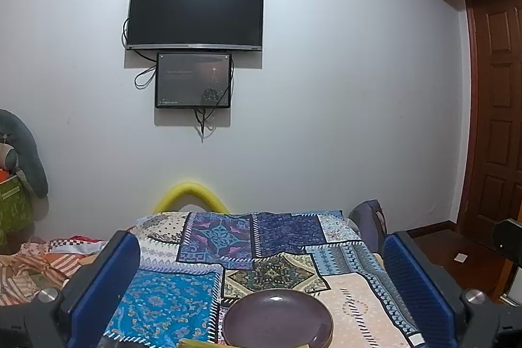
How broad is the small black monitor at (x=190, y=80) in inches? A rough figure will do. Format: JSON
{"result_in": 15}
